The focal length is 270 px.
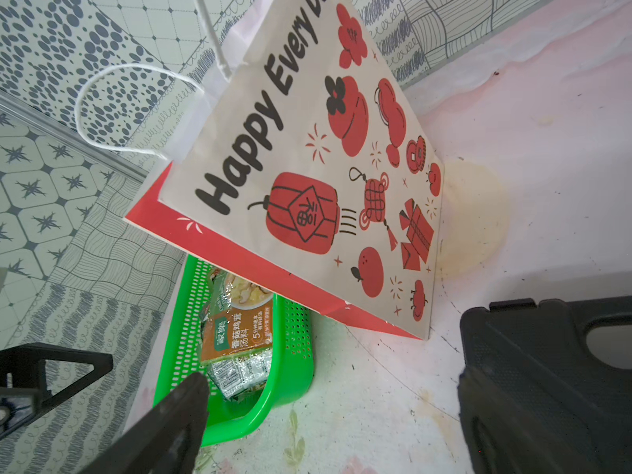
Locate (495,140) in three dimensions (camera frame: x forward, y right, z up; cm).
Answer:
(30.8, 21.8, 11.0)

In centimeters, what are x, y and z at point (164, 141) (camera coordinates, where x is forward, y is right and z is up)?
(70.9, -39.2, 23.3)

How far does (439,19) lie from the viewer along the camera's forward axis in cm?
39.8

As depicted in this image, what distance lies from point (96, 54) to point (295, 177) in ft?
2.091

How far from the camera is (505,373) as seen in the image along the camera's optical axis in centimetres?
17.2

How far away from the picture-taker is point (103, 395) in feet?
2.206

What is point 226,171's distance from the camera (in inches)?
4.93

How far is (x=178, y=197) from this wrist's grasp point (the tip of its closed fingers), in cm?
9.1

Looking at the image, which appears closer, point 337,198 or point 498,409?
point 498,409

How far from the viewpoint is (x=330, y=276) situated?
0.176 m

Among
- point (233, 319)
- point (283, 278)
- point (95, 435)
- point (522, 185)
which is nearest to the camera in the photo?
point (283, 278)

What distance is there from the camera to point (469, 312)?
203 millimetres

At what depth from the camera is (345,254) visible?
0.610 ft

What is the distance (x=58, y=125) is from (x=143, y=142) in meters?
0.202

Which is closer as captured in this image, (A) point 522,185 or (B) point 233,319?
(A) point 522,185

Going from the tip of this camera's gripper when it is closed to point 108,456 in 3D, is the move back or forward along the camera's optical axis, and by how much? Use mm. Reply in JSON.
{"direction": "back", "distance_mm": 31}

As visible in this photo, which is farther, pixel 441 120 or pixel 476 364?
pixel 441 120

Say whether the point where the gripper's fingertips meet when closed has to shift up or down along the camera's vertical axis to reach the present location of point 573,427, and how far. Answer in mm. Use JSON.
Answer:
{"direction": "down", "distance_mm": 51}

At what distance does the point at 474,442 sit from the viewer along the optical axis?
0.272 ft

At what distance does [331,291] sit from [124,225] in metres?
0.825

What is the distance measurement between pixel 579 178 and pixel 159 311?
0.937 m

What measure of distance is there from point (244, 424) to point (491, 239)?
1.000 feet

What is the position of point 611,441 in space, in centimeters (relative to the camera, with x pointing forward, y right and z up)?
(13.3, 15.5, -10.0)

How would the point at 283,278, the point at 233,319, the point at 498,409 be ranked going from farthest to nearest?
1. the point at 233,319
2. the point at 283,278
3. the point at 498,409

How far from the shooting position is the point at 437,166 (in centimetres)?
32.2

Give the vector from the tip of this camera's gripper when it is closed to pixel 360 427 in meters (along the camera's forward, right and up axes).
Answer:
(0.190, 0.043, -0.141)

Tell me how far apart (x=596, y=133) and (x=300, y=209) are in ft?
1.000
